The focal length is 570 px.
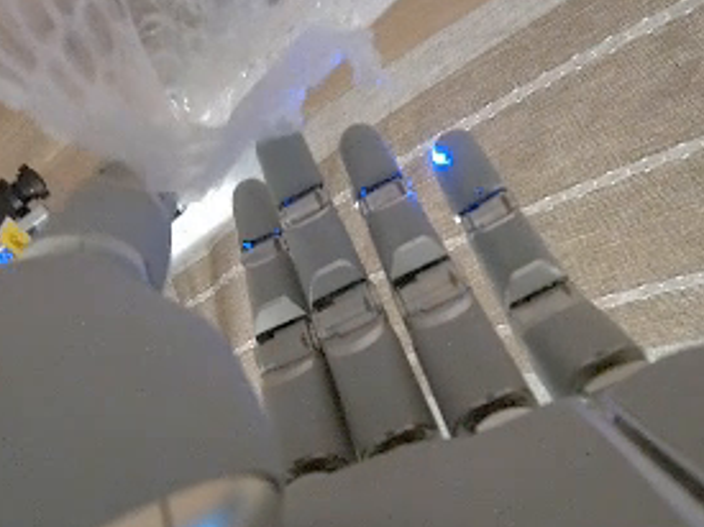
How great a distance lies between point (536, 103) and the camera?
62.2cm

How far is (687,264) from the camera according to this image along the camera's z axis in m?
0.58

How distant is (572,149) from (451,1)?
18.3 centimetres

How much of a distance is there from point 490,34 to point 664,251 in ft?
0.88

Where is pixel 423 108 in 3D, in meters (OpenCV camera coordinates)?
(0.080, -0.165, 0.691)

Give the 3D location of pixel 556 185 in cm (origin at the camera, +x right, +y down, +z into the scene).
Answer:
(20.9, -7.3, 62.4)

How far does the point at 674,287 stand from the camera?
0.58 m

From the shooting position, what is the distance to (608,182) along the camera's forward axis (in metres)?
0.60

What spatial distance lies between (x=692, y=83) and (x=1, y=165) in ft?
2.00

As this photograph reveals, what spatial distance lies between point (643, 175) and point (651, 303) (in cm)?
11.6

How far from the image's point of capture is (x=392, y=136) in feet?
2.36

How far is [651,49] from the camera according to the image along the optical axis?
0.56 meters

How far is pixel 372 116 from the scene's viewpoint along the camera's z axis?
0.73 meters

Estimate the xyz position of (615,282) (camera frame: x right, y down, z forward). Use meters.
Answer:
(0.265, 0.020, 0.611)

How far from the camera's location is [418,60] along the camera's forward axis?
2.245 ft

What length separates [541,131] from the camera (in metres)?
0.62
